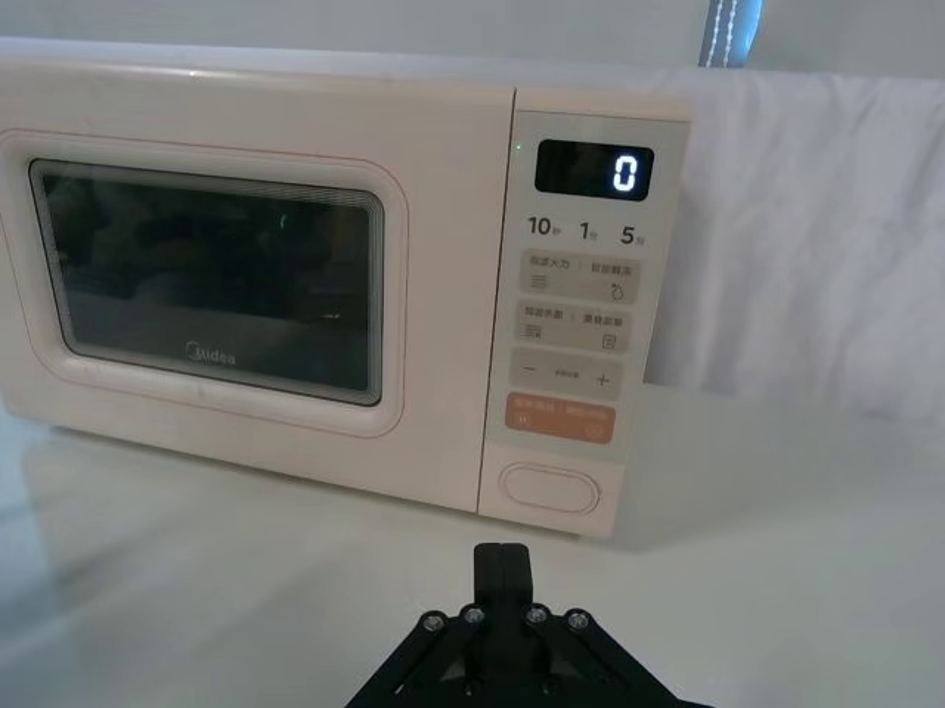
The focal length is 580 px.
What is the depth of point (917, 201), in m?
0.552
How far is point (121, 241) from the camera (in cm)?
34.3
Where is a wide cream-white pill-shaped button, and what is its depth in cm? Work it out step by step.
Location: (533, 486)
Endpoints: (500, 478), (599, 498)
Span in pixels = sqrt((599 - 500)^2 + (498 - 478)^2) = 101 px
True span: about 5.7 cm
Depth = focal length * true span / span in pixels = 580 * 5.7 / 101 = 32.7 cm
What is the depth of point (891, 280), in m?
0.581
